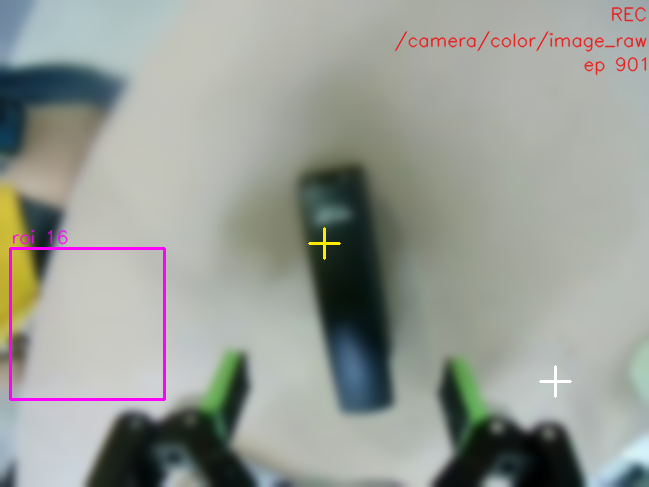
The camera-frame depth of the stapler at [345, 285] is 0.164 m.
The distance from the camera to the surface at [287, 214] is 0.192 m.
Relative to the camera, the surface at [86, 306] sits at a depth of 0.243 m.
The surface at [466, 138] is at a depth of 0.164 m.
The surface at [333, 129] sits 0.173 m from the camera.
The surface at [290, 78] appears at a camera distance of 0.166 m.
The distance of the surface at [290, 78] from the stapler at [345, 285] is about 0.103 m.
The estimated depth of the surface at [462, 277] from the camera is 0.190 m.
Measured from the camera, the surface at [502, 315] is 0.195 m away.
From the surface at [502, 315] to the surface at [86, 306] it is 0.288 m.
